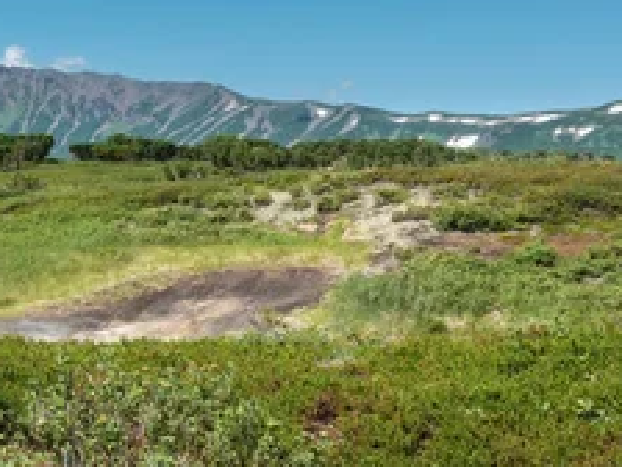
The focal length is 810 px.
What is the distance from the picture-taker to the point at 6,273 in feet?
96.3

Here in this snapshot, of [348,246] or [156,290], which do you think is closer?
[156,290]

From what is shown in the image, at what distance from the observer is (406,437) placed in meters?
9.37

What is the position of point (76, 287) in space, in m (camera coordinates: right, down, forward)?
(-8.28, 1.91, 27.76)

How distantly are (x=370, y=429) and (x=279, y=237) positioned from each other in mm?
25710

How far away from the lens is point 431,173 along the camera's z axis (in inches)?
1939

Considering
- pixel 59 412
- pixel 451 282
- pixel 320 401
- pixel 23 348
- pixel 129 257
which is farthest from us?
pixel 129 257

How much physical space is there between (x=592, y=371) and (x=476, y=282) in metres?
12.3

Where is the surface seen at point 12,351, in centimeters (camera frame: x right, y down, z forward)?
(-478, 190, 1235)

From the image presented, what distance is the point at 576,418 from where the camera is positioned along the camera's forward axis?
10367mm

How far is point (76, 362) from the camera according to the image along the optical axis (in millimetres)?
11269

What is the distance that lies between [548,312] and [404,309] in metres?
3.38

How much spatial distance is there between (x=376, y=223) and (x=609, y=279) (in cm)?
1278

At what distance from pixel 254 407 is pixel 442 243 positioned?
79.4 feet

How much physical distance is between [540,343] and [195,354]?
17.8 ft

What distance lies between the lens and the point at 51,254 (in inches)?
1257

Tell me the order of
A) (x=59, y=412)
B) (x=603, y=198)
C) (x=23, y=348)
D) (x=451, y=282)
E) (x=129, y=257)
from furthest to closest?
1. (x=603, y=198)
2. (x=129, y=257)
3. (x=451, y=282)
4. (x=23, y=348)
5. (x=59, y=412)

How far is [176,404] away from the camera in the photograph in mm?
8410

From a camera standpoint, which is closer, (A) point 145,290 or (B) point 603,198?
(A) point 145,290

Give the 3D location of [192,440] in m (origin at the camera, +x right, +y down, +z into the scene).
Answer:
(-1.19, 2.09, 8.04)

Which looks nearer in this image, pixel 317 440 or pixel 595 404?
pixel 317 440

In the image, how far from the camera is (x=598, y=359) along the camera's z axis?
1282 cm

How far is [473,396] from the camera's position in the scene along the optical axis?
1081 cm
